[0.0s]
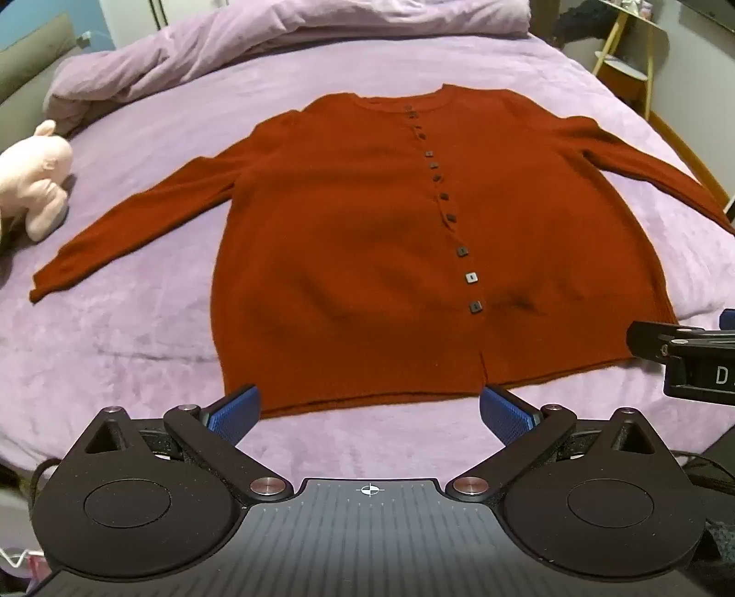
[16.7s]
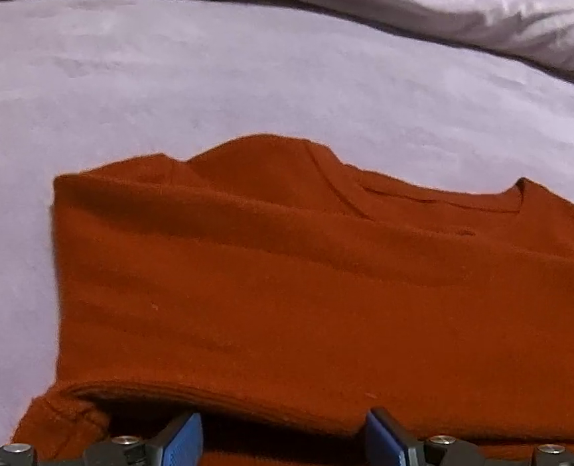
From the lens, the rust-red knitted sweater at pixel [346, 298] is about 22 cm away.
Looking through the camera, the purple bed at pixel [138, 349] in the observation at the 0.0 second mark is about 30 cm away.
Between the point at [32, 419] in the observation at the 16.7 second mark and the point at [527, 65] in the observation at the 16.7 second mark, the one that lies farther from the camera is the point at [527, 65] in the observation at the 16.7 second mark.
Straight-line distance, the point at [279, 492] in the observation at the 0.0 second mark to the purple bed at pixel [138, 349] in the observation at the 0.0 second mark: 33 cm.
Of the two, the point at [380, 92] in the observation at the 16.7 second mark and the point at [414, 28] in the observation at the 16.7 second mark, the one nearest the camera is the point at [380, 92] in the observation at the 16.7 second mark.
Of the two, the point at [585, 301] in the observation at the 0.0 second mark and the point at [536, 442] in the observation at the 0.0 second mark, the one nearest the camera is the point at [536, 442] in the observation at the 0.0 second mark.
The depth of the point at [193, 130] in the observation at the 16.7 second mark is 35 cm.
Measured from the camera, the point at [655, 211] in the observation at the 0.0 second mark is 33 cm away.
